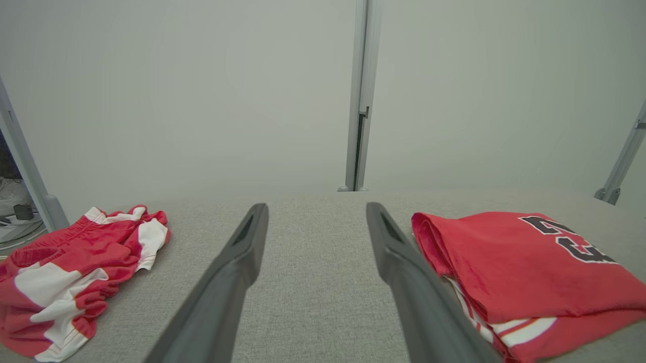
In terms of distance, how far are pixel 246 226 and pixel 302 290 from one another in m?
0.197

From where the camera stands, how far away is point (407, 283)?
7.0 centimetres

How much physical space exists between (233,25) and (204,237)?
57.8cm

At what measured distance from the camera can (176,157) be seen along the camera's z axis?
0.763m

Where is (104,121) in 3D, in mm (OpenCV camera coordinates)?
(-635, -207, 694)

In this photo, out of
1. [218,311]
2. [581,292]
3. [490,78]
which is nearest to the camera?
[218,311]

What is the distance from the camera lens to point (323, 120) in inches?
30.15

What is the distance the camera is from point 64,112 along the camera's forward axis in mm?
670

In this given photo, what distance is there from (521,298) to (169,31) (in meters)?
0.876

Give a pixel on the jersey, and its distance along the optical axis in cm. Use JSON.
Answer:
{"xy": [514, 261], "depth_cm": 25.6}

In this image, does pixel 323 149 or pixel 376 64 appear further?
pixel 323 149

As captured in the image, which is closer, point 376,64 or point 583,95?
point 376,64

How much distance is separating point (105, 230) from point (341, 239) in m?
0.317

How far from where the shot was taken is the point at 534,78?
751mm

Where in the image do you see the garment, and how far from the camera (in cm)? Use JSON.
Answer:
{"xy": [75, 257], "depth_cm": 23.7}

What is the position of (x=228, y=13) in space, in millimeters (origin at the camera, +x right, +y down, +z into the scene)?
(-246, -461, 624)

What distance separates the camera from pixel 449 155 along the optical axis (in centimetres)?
83.9

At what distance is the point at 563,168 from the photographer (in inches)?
35.36

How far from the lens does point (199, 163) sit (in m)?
0.781
